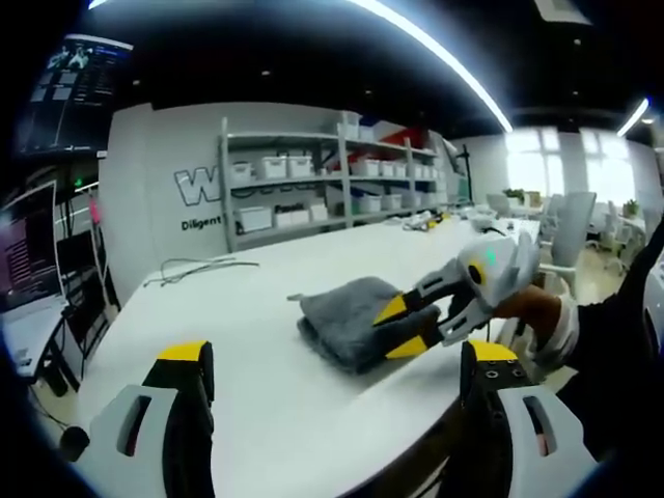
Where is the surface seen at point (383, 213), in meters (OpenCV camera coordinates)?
(0.724, -0.545, 3.291)

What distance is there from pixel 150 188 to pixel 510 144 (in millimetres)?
7312

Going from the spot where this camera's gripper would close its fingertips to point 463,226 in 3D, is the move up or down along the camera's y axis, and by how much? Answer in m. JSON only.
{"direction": "up", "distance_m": 0.195}

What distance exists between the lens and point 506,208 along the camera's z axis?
2.327 metres

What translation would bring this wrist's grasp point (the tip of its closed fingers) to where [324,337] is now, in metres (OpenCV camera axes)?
(-0.013, 0.070, 0.158)

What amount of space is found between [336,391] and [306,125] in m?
3.586

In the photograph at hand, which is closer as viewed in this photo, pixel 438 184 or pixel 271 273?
pixel 271 273

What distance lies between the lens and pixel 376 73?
2.384 m

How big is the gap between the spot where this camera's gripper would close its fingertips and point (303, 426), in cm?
15.4

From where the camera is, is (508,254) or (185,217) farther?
(185,217)

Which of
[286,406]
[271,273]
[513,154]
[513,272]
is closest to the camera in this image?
[513,272]

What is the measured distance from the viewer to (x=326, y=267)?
74.3cm

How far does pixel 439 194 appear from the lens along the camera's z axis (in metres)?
4.764

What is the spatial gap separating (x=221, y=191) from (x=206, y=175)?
11.68 inches

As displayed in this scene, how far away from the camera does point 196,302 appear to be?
0.509 meters

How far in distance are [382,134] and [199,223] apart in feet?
12.474

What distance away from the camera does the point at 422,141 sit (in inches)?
187.98

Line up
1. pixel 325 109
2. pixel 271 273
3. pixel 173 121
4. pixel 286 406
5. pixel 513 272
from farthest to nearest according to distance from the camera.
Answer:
pixel 325 109
pixel 173 121
pixel 271 273
pixel 286 406
pixel 513 272

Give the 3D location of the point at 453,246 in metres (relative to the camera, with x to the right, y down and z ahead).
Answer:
(0.491, -0.010, 0.827)

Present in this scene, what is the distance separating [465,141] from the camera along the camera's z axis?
16.558 ft

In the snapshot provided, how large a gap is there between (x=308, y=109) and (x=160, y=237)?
113.80 inches

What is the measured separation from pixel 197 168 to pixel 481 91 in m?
4.304

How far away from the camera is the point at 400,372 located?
248 mm

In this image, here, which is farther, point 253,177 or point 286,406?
point 253,177

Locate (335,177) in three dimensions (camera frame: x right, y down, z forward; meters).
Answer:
(-0.004, -0.909, 2.731)

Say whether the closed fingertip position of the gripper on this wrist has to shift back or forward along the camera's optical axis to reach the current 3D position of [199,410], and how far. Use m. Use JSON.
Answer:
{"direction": "back", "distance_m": 0.073}

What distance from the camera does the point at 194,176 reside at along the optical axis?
224.3 centimetres
